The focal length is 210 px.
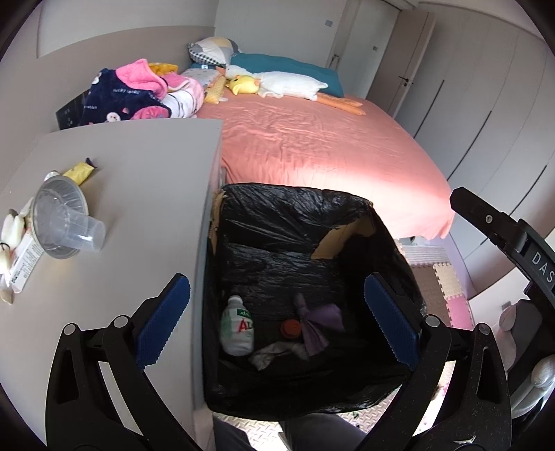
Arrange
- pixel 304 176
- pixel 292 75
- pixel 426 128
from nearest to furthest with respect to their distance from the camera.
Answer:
pixel 304 176
pixel 292 75
pixel 426 128

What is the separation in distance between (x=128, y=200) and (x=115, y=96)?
0.427 m

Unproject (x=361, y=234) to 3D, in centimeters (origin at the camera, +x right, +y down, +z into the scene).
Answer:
(18.7, 3.1, 45.9)

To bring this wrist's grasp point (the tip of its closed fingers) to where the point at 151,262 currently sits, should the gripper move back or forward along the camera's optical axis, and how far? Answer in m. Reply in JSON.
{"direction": "forward", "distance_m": 0.041}

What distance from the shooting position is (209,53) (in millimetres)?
1242

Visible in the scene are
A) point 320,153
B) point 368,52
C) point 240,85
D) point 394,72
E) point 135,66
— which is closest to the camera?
point 135,66

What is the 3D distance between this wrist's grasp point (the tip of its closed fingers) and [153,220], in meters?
0.154

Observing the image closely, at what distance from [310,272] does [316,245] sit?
0.071 metres

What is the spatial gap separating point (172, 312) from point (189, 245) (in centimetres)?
11.6

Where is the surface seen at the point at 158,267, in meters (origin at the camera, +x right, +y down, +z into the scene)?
(-0.110, 0.043, 0.170)

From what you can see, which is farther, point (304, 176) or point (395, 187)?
point (395, 187)

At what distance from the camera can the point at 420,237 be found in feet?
4.734

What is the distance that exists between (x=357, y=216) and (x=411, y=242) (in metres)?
1.248

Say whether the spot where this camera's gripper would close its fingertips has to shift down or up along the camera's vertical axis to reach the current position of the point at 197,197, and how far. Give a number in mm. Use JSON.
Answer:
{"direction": "up", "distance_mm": 62}

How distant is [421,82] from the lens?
1.737 m

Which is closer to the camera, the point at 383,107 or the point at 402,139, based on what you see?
the point at 402,139

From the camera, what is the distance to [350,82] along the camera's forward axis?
339.8 centimetres

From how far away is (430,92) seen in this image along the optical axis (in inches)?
64.94

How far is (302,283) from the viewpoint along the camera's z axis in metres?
0.509

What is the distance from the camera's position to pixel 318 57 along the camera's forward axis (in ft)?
7.333

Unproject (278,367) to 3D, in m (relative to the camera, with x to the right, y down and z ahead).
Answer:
(0.000, 0.294, 0.356)

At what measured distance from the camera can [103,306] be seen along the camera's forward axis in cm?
13.0

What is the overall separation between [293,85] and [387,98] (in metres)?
1.786

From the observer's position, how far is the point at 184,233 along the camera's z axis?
0.200 m

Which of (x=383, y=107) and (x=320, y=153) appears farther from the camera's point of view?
(x=383, y=107)

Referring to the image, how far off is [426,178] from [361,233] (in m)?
0.970

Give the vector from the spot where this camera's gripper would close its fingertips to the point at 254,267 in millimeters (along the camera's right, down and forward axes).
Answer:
(-56, 73, 353)
